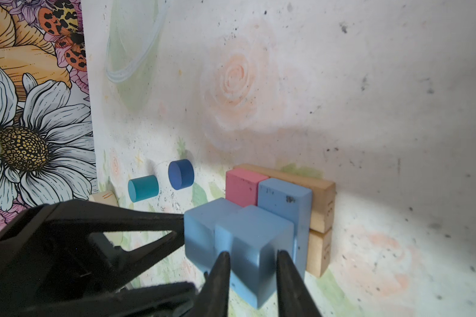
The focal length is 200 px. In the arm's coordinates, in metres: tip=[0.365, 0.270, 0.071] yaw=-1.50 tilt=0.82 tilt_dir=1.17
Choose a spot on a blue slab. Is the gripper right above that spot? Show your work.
Blue slab: pixel (253, 233)
Going straight down, the gripper lands at: (250, 263)
Gap right in the picture ≈ -0.002 m
Gap up in the picture ≈ 0.011 m
Picture right, in the arm's axes = (cos(yaw), sin(yaw)) = (cos(-1.50), sin(-1.50)) = (0.071, -0.997)
Picture up, in the arm's axes = (-sin(yaw), cos(yaw)) = (0.997, 0.071)
Move = gap right × picture right + gap up × picture up = -0.002 × (0.071, -0.997) + 0.011 × (0.997, 0.071) = (0.011, 0.003) m
New position = tip + move = (0.365, 0.270) + (0.011, 0.003) = (0.376, 0.273) m
Distance to move = √(0.011² + 0.003²) = 0.011 m
Lined up (within 0.02 m)? 0.011 < 0.02, so yes
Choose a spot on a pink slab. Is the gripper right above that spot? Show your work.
Pink slab: pixel (243, 180)
Going straight down, the gripper lands at: (250, 263)
Gap right in the picture ≈ -0.030 m
Gap up in the picture ≈ 0.024 m
Picture right, in the arm's axes = (cos(yaw), sin(yaw)) = (cos(-1.50), sin(-1.50)) = (0.071, -0.997)
Picture up, in the arm's axes = (-sin(yaw), cos(yaw)) = (0.997, 0.071)
Move = gap right × picture right + gap up × picture up = -0.030 × (0.071, -0.997) + 0.024 × (0.997, 0.071) = (0.022, 0.032) m
New position = tip + move = (0.365, 0.270) + (0.022, 0.032) = (0.387, 0.302) m
Distance to move = √(0.022² + 0.032²) = 0.039 m
Lined up (within 0.02 m)? 0.039 ≥ 0.02, so no
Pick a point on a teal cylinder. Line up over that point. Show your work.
Teal cylinder: pixel (142, 186)
Going straight down, the gripper lands at: (250, 263)
Gap right in the picture ≈ -0.229 m
Gap up in the picture ≈ -0.024 m, ignoring height (the point only appears above the landing spot because of the viewpoint)
Picture right, in the arm's axes = (cos(yaw), sin(yaw)) = (cos(-1.50), sin(-1.50)) = (0.071, -0.997)
Picture up, in the arm's axes = (-sin(yaw), cos(yaw)) = (0.997, 0.071)
Move = gap right × picture right + gap up × picture up = -0.229 × (0.071, -0.997) + (-0.024) × (0.997, 0.071) = (-0.040, 0.227) m
New position = tip + move = (0.365, 0.270) + (-0.040, 0.227) = (0.325, 0.497) m
Distance to move = √((-0.040)² + 0.227²) = 0.230 m
Lined up to begin with (within 0.02 m)? 0.230 ≥ 0.02, so no
